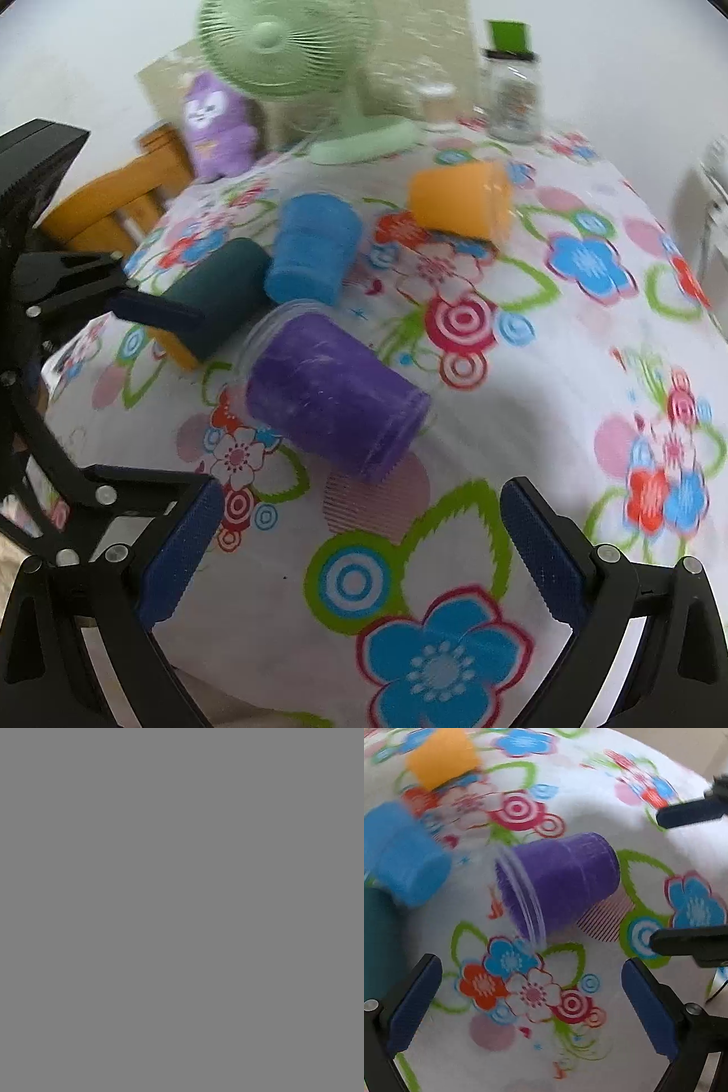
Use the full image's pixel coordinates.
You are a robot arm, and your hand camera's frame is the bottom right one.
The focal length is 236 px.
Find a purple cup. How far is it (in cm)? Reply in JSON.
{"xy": [562, 880], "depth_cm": 13.1}
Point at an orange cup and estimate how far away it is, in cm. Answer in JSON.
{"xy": [441, 753], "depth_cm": 19.9}
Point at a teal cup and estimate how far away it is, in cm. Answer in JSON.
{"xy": [364, 941], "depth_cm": 13.2}
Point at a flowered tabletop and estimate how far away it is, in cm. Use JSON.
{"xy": [604, 807], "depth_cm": 23.0}
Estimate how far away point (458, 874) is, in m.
0.203
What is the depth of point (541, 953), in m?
0.178
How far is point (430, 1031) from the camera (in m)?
0.154
